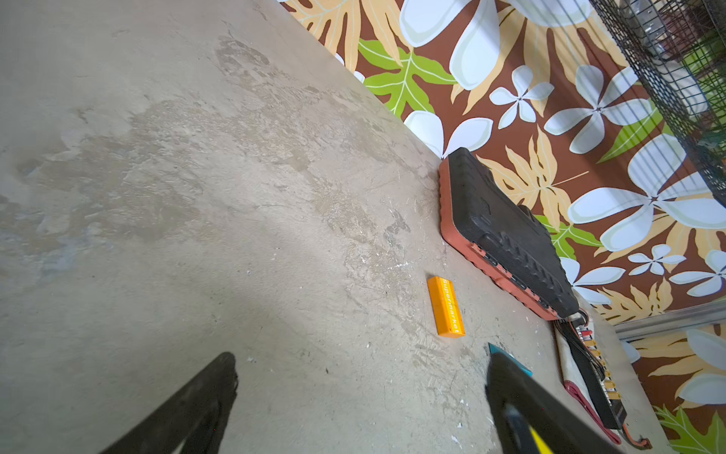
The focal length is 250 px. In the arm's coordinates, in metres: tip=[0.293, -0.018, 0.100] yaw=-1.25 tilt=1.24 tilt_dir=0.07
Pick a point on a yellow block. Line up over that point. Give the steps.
Yellow block: pixel (447, 314)
Going straight down, the gripper lands at: (268, 403)
Error right in the picture ≈ 0.165 m
Error up in the picture ≈ 0.082 m
Picture right, in the arm's axes = (cos(yaw), sin(yaw)) = (cos(-1.25), sin(-1.25)) = (0.315, -0.949)
Picture up, in the arm's axes = (-sin(yaw), cos(yaw)) = (0.949, 0.315)
Move = error right × picture right + error up × picture up = 0.165 × (0.315, -0.949) + 0.082 × (0.949, 0.315) = (0.130, -0.131) m
Target = tip + move = (0.293, -0.018) + (0.130, -0.131) = (0.423, -0.149) m
Distance to move = √(0.130² + (-0.131)²) = 0.185 m
Lined up before moving (within 0.02 m)? 0.185 ≥ 0.02, so no
